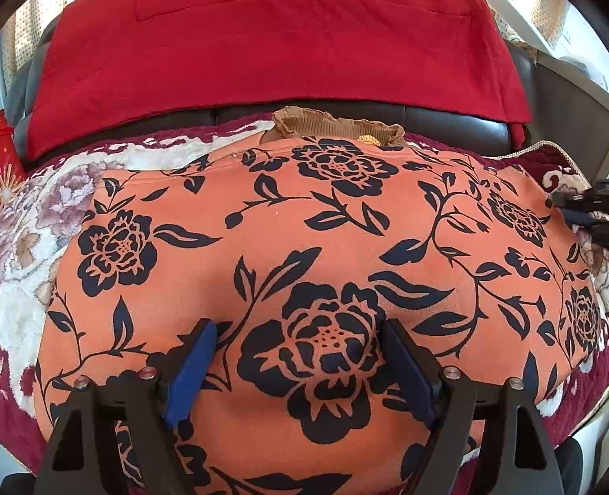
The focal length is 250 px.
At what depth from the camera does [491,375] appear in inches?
3.19

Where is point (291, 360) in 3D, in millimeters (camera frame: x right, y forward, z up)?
(-5, 91, -44)

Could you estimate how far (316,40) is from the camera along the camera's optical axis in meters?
0.31

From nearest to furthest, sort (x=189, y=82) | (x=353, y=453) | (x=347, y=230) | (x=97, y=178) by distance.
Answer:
(x=353, y=453), (x=347, y=230), (x=97, y=178), (x=189, y=82)

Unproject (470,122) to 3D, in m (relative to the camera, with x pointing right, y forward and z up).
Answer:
(0.323, 0.363, 0.241)

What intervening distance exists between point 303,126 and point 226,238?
13.5 cm

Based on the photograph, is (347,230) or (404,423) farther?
(347,230)

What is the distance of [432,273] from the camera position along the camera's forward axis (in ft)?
0.38

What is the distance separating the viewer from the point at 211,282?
11.3 cm

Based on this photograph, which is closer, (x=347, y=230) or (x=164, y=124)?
(x=347, y=230)

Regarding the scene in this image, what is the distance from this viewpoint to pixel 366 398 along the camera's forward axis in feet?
0.28

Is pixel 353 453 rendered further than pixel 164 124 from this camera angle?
No

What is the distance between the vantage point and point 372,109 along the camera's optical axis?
1.158 feet

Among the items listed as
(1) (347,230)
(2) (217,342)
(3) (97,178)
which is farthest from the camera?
(3) (97,178)

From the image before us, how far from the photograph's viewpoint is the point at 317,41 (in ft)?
1.02

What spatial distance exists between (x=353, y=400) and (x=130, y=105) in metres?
0.50

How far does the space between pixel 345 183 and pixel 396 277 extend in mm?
68

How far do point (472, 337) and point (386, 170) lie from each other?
0.405 ft

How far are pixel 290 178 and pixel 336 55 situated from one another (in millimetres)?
327

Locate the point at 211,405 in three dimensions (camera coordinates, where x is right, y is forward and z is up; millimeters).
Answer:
(-36, 79, -61)

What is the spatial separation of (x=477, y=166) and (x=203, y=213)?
24.9 centimetres

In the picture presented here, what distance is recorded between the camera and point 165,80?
31.1 cm

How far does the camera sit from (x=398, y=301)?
4.22 inches
